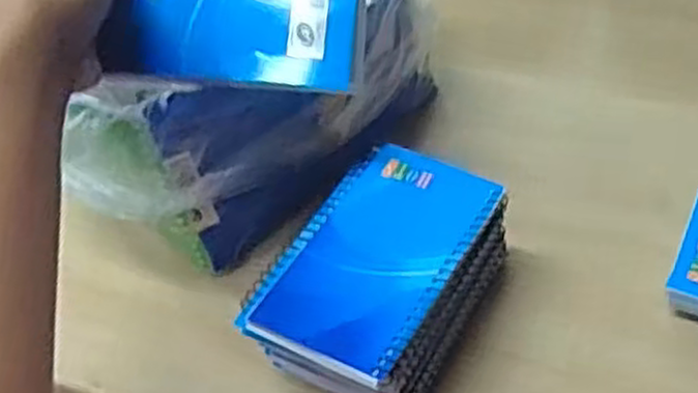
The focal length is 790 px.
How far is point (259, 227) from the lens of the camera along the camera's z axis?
1.752ft

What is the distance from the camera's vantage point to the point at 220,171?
0.492m

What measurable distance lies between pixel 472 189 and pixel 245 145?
5.38 inches

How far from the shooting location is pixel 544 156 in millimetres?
552

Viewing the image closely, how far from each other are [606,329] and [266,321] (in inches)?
7.64

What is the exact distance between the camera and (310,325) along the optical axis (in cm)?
41.4

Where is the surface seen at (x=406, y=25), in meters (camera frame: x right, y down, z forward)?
(0.039, -0.113, 0.522)

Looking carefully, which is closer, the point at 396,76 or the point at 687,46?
the point at 396,76

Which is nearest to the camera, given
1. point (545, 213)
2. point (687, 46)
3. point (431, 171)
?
point (431, 171)

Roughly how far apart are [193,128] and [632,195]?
0.279m

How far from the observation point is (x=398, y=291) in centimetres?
41.5

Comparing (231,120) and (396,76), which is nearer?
(231,120)

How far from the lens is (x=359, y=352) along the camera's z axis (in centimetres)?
39.6

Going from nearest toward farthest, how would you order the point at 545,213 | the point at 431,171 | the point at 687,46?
the point at 431,171 → the point at 545,213 → the point at 687,46

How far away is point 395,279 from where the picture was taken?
0.420 metres

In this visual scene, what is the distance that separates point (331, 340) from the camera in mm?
406

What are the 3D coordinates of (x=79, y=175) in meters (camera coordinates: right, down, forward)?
(-0.148, -0.013, 0.501)

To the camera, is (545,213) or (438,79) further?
(438,79)

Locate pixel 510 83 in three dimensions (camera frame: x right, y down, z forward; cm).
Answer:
(12.8, -9.0, 61.7)

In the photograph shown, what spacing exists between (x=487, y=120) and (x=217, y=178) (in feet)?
0.667

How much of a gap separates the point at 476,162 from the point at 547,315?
0.448 feet

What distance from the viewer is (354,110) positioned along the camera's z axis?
1.654 ft

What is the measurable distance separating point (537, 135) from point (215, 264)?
0.238 metres
